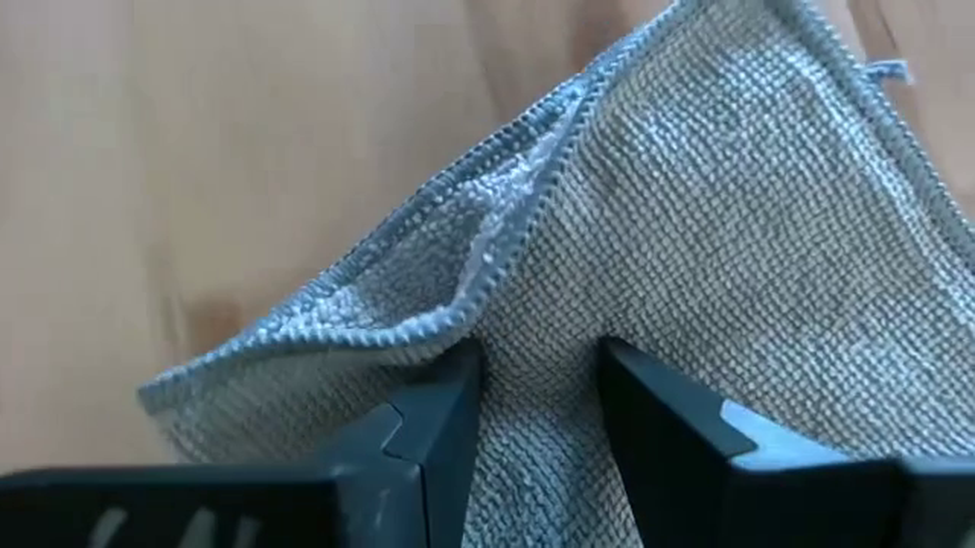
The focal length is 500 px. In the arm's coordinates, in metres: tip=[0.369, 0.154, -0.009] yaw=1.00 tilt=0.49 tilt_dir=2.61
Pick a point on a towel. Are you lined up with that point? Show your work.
Towel: at (537, 329)
Where the gripper would land: (542, 359)
Gap right in the picture ≈ -0.002 m
Gap up in the picture ≈ 0.006 m
Picture right, in the arm's axes = (cos(yaw), sin(yaw)) = (cos(1.00), sin(1.00)) = (0.540, 0.841)
Picture up, in the arm's axes = (-sin(yaw), cos(yaw)) = (-0.841, 0.540)
Move = gap right × picture right + gap up × picture up = -0.002 × (0.540, 0.841) + 0.006 × (-0.841, 0.540) = (-0.006, 0.002) m
Goal = tip + move = (0.369, 0.154) + (-0.006, 0.002) = (0.363, 0.156) m
Length of the move = √((-0.006)² + 0.002²) = 0.006 m
Lined up (within 0.02 m)? 0.006 < 0.02, so yes
